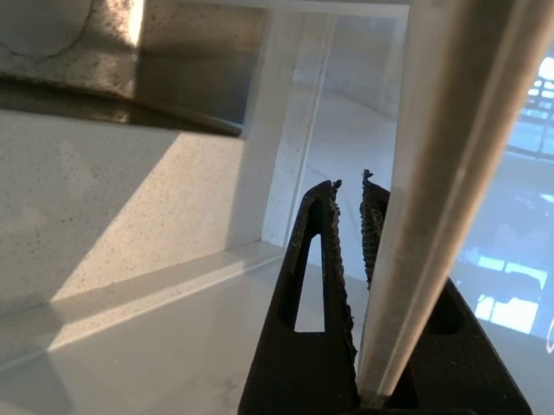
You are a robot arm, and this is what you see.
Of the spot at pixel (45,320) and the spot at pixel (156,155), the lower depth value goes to the spot at pixel (45,320).
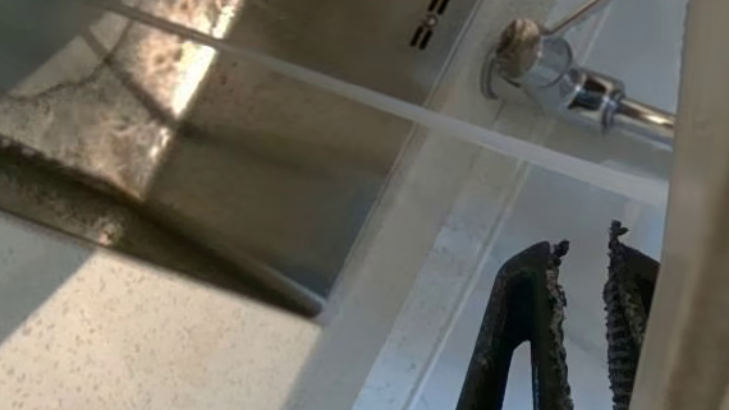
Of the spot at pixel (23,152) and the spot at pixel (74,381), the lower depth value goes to the spot at pixel (74,381).
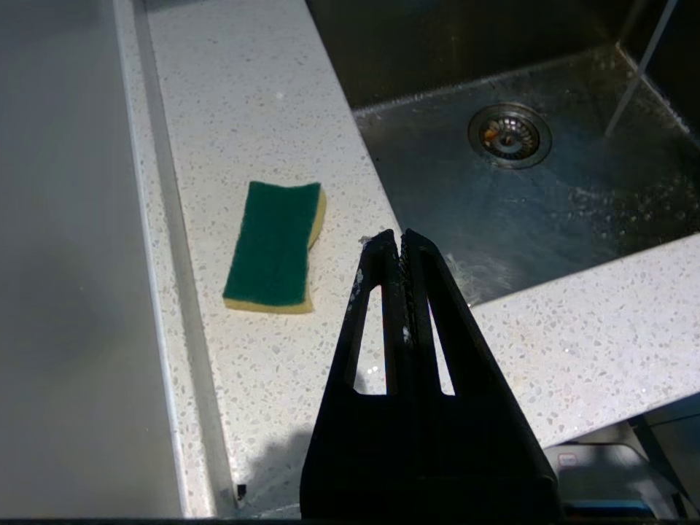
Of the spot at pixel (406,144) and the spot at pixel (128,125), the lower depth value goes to the spot at pixel (128,125).
